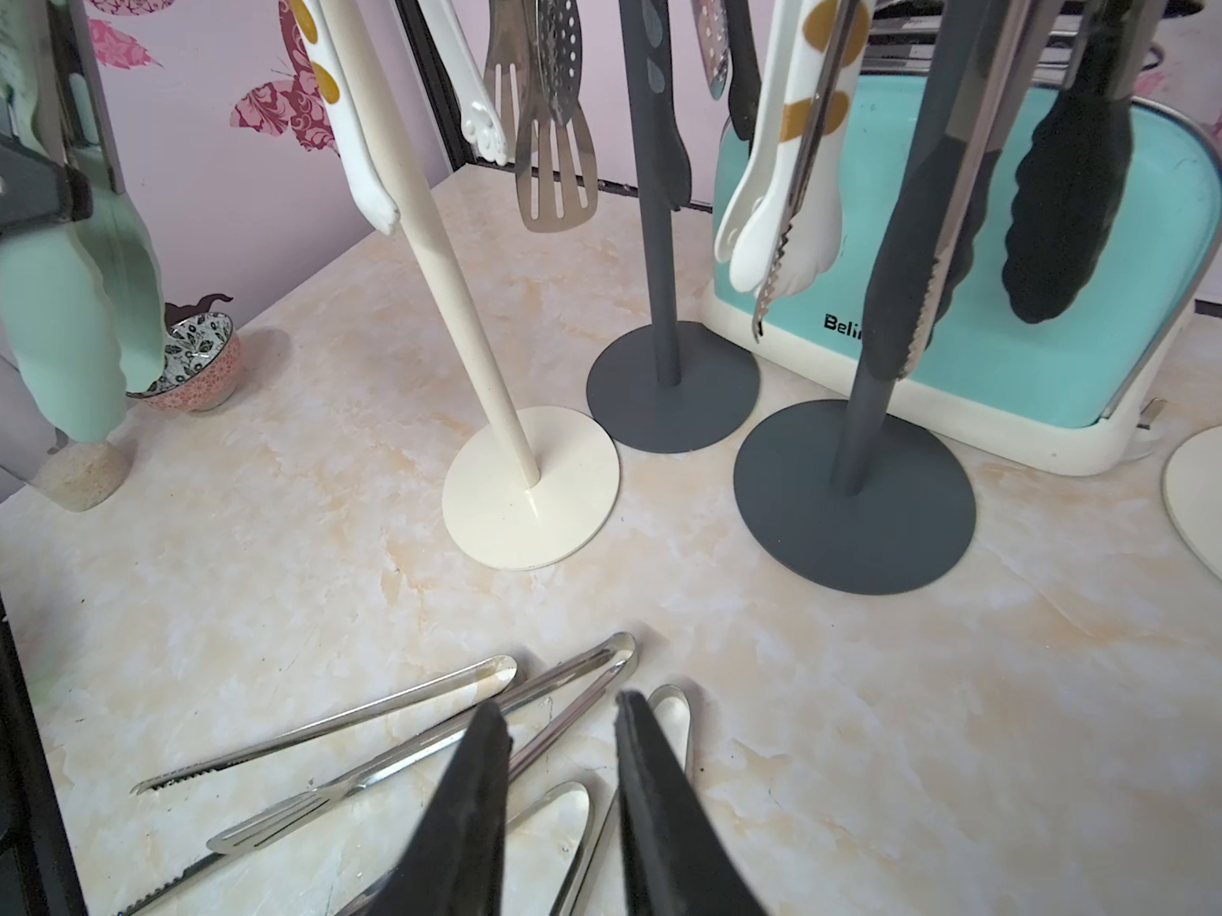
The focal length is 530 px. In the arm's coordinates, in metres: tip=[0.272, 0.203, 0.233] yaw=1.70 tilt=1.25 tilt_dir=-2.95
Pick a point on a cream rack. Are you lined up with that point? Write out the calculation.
Cream rack: pixel (542, 504)
Going straight down, the gripper lands at: (657, 890)
Gap right in the picture ≈ -0.058 m
Gap up in the picture ≈ 0.206 m
Picture right, in the arm's axes = (cos(yaw), sin(yaw)) = (cos(1.70), sin(1.70)) = (-0.129, 0.992)
Picture up, in the arm's axes = (-sin(yaw), cos(yaw)) = (-0.992, -0.129)
Move = gap right × picture right + gap up × picture up = -0.058 × (-0.129, 0.992) + 0.206 × (-0.992, -0.129) = (-0.197, -0.084) m
Target = tip + move = (0.272, 0.203) + (-0.197, -0.084) = (0.075, 0.119) m
Distance to move = √((-0.197)² + (-0.084)²) = 0.214 m
Lined up (within 0.02 m)? 0.214 ≥ 0.02, so no
